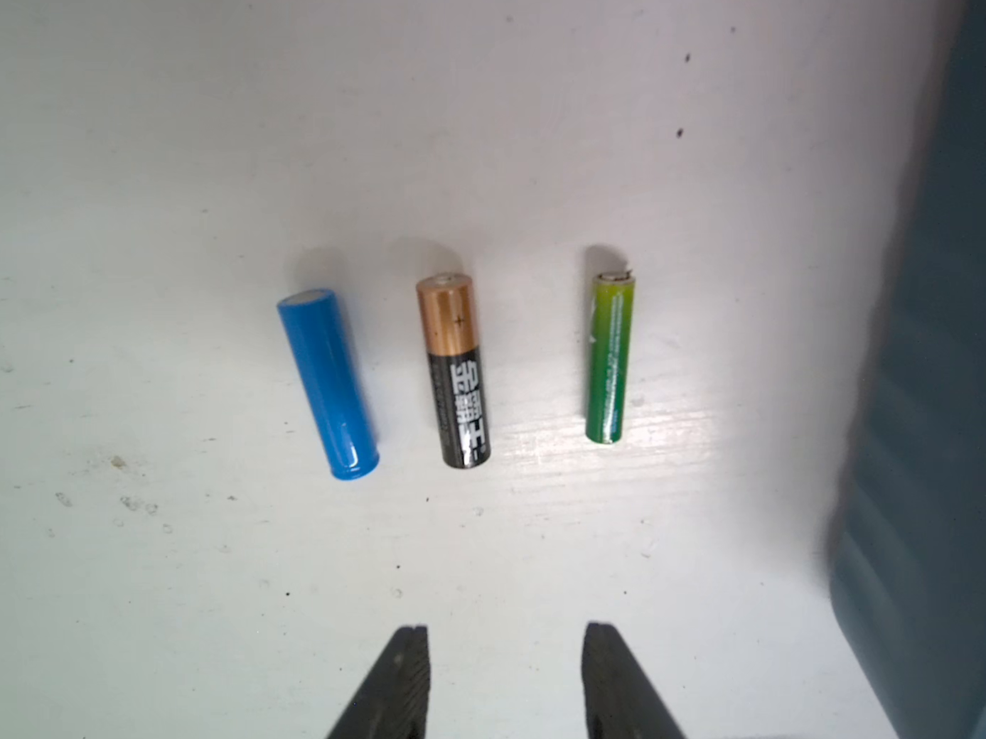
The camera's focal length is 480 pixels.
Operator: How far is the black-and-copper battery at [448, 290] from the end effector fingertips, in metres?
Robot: Approximately 0.073 metres.
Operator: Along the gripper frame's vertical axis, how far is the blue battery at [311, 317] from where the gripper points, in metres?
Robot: It's 0.048 metres up in the gripper's frame.
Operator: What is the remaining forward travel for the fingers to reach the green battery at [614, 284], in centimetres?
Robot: Something like 4.7 centimetres.
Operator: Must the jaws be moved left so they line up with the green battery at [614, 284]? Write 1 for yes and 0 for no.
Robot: 0
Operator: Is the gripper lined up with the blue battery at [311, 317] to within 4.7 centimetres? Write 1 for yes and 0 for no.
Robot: 0
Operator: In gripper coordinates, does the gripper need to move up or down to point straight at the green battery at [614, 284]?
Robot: Move up.
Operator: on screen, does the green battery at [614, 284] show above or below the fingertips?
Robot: In the picture, the green battery at [614, 284] is above the fingertips.
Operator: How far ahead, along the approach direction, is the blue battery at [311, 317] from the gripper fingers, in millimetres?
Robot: Something like 47 millimetres.
